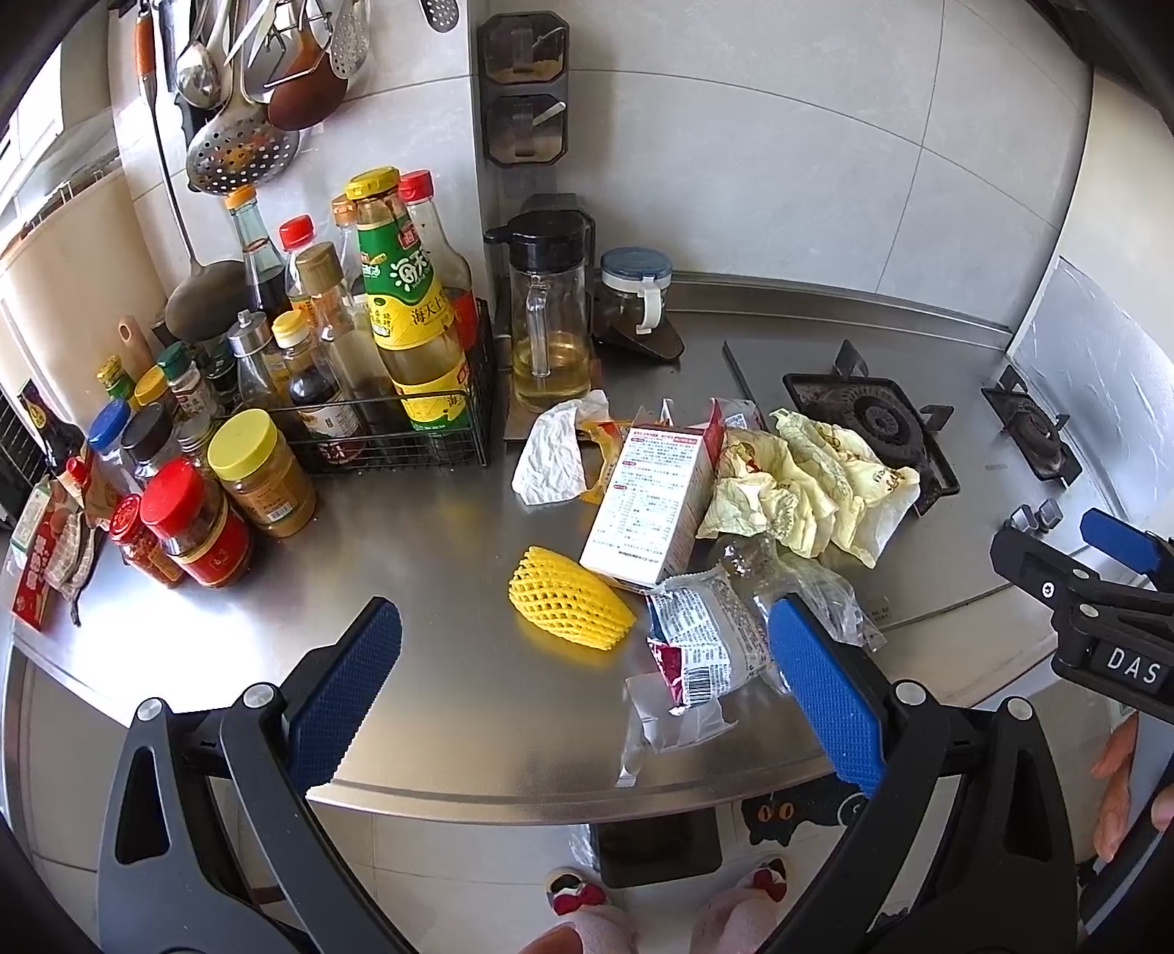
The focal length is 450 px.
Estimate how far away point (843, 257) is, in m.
0.556
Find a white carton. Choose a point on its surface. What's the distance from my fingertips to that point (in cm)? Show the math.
Where the fingertips would meet: pixel (587, 590), depth ≈ 13.1 cm
White carton: pixel (654, 505), depth ≈ 29.9 cm
Forward = object depth − fingertip depth = 29.9 − 13.1 = 16.8 cm
Right of the fingertips ≈ 4.4 cm
Down from the fingertips ≈ -1.3 cm
Total distance = √(forward² + right² + down²) = √(16.8² + 4.4² + (-1.3)²) = 17.4 cm
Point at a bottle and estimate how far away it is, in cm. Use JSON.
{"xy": [450, 266], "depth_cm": 35.9}
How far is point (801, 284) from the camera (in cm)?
59.2
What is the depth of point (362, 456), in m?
0.403
